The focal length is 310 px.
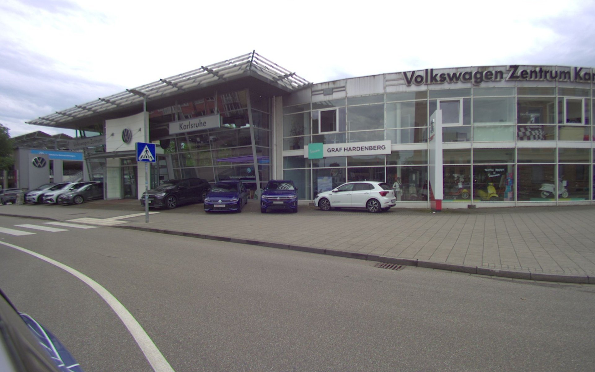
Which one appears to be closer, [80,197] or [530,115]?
[530,115]

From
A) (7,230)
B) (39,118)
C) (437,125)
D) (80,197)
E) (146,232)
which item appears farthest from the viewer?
(39,118)

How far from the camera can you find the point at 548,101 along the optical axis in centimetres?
1866

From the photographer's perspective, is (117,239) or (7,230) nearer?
(117,239)

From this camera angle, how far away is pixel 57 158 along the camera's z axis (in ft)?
163

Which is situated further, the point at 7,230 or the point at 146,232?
the point at 7,230

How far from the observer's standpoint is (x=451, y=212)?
14.6 meters

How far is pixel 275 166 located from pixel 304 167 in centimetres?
249

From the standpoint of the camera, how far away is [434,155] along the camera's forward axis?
14.7m

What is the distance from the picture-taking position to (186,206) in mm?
18706

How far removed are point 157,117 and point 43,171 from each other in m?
16.0

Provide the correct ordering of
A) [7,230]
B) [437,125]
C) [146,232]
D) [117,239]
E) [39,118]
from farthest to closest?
[39,118]
[437,125]
[7,230]
[146,232]
[117,239]

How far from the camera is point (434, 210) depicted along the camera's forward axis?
1500cm

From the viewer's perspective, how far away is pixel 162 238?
373 inches

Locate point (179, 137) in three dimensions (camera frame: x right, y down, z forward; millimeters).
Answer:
(-9035, -3681, 24586)

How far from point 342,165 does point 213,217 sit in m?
11.4

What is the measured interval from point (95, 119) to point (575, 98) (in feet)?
111

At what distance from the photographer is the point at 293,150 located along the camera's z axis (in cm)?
1950

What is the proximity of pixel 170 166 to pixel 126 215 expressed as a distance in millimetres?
8392

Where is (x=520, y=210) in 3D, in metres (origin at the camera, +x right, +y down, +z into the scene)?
(10.84, 1.16, 14.72)

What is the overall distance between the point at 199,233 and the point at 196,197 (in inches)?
392

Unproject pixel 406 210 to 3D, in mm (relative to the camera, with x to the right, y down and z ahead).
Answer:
(5625, 1254, 15381)

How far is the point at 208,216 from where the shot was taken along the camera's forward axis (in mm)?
14066
